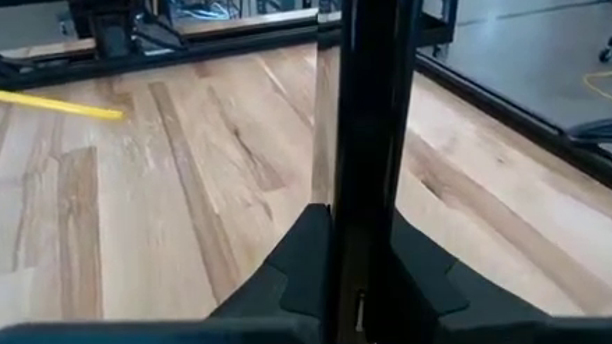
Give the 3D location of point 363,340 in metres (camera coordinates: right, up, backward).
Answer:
(0.010, -0.030, -0.084)

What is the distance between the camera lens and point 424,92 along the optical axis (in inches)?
21.64

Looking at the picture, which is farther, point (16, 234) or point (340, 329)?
point (16, 234)

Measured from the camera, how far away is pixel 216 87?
0.573m

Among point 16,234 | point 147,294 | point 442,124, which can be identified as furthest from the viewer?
point 442,124

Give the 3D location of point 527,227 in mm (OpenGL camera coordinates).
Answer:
(168, -42, -348)

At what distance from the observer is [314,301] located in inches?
2.50

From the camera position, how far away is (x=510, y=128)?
0.471m

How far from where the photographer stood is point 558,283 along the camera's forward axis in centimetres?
30.4

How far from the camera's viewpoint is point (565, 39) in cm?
292.0

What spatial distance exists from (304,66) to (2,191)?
1.263 ft

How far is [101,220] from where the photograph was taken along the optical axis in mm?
366

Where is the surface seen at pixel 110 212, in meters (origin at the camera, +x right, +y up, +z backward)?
(-0.159, -0.033, -0.374)

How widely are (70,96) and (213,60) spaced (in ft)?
0.637

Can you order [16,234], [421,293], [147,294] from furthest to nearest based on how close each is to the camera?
[16,234] > [147,294] > [421,293]

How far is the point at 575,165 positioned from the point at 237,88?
37.7 centimetres

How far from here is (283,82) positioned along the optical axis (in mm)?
582

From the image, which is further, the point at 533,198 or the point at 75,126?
the point at 75,126

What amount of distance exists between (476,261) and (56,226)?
31.8cm

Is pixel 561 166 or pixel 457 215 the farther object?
pixel 561 166

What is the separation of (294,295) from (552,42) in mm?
3339

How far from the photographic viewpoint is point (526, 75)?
8.114 feet

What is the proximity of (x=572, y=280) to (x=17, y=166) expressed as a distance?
47.5 cm
